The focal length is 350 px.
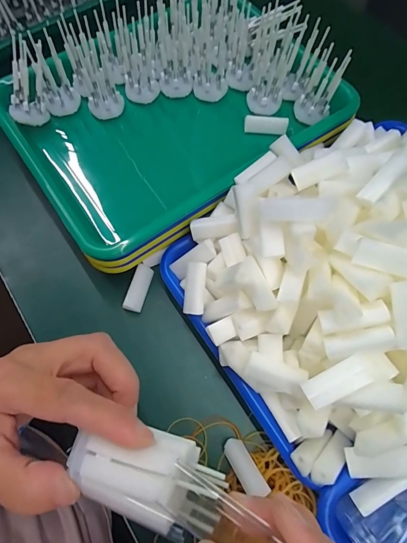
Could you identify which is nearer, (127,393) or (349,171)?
(127,393)

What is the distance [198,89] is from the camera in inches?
15.52

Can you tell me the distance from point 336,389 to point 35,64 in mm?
399

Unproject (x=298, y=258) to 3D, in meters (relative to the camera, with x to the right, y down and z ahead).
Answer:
(0.070, -0.010, 0.260)

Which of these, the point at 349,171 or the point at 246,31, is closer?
the point at 349,171

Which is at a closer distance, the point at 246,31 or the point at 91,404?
the point at 91,404

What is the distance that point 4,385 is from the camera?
0.17 meters

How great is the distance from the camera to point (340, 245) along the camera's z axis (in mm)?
256

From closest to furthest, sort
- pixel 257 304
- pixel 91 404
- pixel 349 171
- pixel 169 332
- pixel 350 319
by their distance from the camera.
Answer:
pixel 91 404
pixel 350 319
pixel 257 304
pixel 349 171
pixel 169 332

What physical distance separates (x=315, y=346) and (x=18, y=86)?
37.9 centimetres

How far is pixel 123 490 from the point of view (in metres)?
0.16

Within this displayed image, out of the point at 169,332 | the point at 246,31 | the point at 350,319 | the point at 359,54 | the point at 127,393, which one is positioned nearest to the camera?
the point at 127,393

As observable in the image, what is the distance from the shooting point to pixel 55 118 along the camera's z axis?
0.38 meters

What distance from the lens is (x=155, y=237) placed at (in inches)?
12.50

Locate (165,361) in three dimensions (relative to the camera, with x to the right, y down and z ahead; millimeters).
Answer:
(-37, 88, 334)

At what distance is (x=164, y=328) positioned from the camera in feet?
1.12

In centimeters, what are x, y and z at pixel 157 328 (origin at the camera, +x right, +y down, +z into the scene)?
(-4.6, 5.7, 34.2)

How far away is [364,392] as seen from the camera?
23.9 cm

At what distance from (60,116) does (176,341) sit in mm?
278

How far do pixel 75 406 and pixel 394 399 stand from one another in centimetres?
20.0

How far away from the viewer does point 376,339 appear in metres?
0.24

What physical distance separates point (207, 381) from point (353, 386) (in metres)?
0.13

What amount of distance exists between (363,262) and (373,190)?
6.9 cm
